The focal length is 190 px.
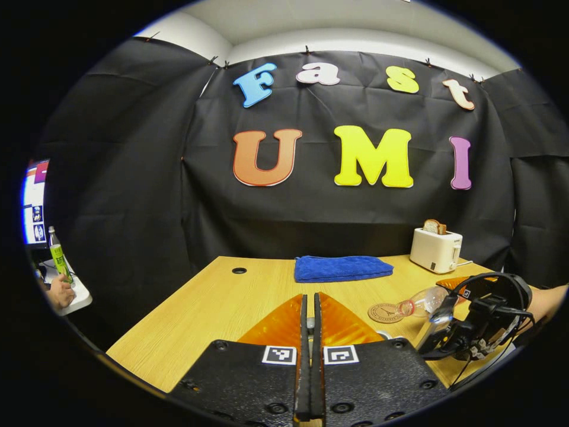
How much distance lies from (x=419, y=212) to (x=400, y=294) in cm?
43.3

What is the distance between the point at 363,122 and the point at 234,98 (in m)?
0.67

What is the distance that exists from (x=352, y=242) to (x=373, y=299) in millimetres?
333

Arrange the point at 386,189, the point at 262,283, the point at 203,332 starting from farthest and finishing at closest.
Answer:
the point at 386,189, the point at 262,283, the point at 203,332

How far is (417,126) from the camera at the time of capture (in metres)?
0.63

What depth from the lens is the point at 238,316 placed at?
36.2cm

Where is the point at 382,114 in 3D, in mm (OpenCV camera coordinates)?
(424, -523, 666)

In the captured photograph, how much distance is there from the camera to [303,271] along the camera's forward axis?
1.913ft

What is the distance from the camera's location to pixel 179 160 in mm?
764

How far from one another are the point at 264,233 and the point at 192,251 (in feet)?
1.24

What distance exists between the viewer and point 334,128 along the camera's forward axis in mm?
715

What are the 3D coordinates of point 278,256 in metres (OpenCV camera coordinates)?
(-0.029, 0.205, 0.780)

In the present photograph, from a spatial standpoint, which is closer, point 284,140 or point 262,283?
point 262,283

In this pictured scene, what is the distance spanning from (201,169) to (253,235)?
409 mm

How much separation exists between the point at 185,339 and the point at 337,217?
66.9 cm

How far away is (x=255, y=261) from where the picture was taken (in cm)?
74.5

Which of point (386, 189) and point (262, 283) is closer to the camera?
point (262, 283)

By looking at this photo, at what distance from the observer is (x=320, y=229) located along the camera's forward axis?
73.0 centimetres

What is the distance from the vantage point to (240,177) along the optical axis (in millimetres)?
781

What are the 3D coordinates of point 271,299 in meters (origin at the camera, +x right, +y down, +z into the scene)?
(-0.040, 0.254, 0.448)

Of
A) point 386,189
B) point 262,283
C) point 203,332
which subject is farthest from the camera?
point 386,189

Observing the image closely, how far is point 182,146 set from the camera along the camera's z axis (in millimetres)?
772

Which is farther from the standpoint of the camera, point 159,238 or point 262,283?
point 159,238
